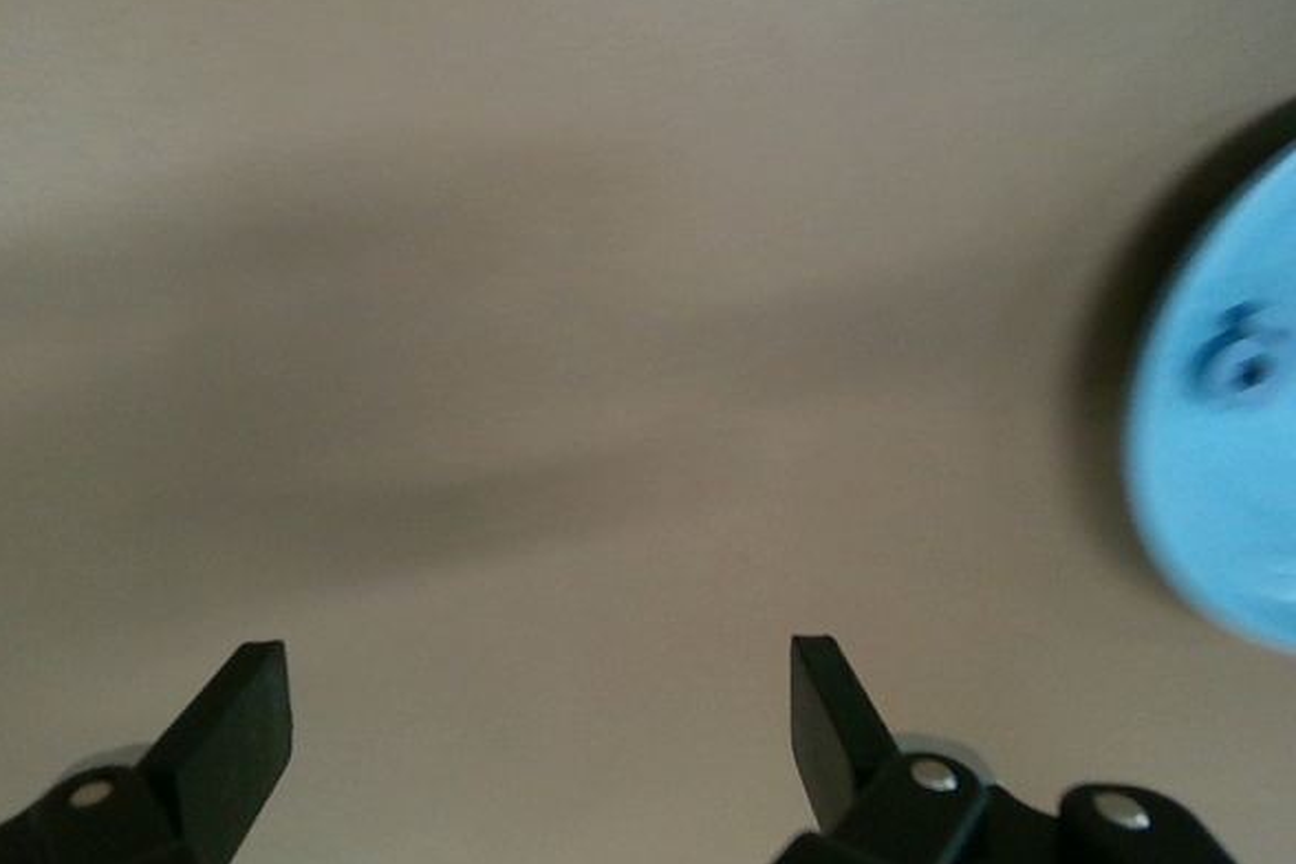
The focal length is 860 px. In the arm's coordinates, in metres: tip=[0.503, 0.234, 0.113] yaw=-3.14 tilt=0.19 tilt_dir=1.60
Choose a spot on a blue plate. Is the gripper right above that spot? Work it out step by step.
Blue plate: at (1230, 474)
Where the gripper would land: (555, 418)
Gap right in the image ≈ 0.225 m
Gap up in the image ≈ -0.023 m
Image right, in the arm's axes = (cos(yaw), sin(yaw)) = (cos(-3.14), sin(-3.14)) = (-1.000, -0.002)
Image up, in the arm's axes = (-sin(yaw), cos(yaw)) = (0.002, -1.000)
Move = gap right × image right + gap up × image up = 0.225 × (-1.000, -0.002) + (-0.023) × (0.002, -1.000) = (-0.225, 0.023) m
Goal = tip + move = (0.503, 0.234) + (-0.225, 0.023) = (0.278, 0.257) m
Distance to move = √((-0.225)² + 0.023²) = 0.226 m
Lined up (within 0.02 m)? 0.226 ≥ 0.02, so no
